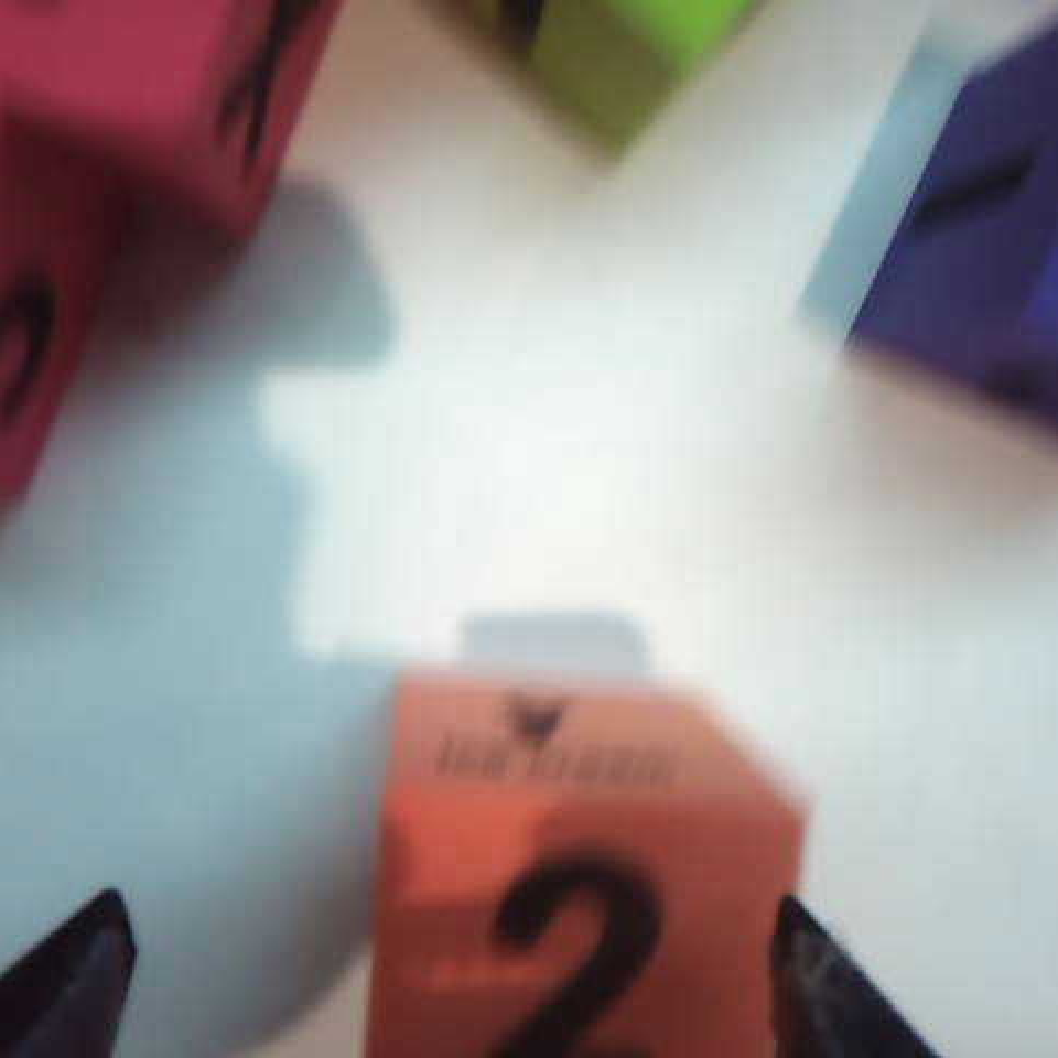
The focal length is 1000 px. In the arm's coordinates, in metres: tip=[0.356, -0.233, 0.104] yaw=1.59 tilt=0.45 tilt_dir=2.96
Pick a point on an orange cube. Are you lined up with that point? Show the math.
Orange cube: at (587, 854)
Going straight down, the gripper lands at: (447, 856)
Offset right in the image ≈ 0.016 m
Offset up in the image ≈ 0.001 m
Image right, in the arm's axes = (cos(yaw), sin(yaw)) = (cos(1.59), sin(1.59)) = (-0.019, 1.000)
Image up, in the arm's axes = (-sin(yaw), cos(yaw)) = (-1.000, -0.019)
Move = offset right * image right + offset up * image up = 0.016 * (-0.019, 1.000) + 0.001 * (-1.000, -0.019) = (-0.001, 0.016) m
New position = tip + move = (0.356, -0.233) + (-0.001, 0.016) = (0.355, -0.217) m
Distance to move = sqrt((-0.001)^2 + 0.016^2) = 0.016 m
Lined up (within 0.02 m)? 0.016 < 0.02, so yes
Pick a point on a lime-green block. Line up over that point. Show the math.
Lime-green block: at (611, 56)
Going straight down, the gripper lands at: (447, 856)
Offset right in the image ≈ 0.018 m
Offset up in the image ≈ 0.095 m
Image right, in the arm's axes = (cos(yaw), sin(yaw)) = (cos(1.59), sin(1.59)) = (-0.019, 1.000)
Image up, in the arm's axes = (-sin(yaw), cos(yaw)) = (-1.000, -0.019)
Move = offset right * image right + offset up * image up = 0.018 * (-0.019, 1.000) + 0.095 * (-1.000, -0.019) = (-0.095, 0.016) m
New position = tip + move = (0.356, -0.233) + (-0.095, 0.016) = (0.261, -0.217) m
Distance to move = sqrt((-0.095)^2 + 0.016^2) = 0.096 m
Lined up before the move (within 0.02 m)? 0.096 >= 0.02, so no
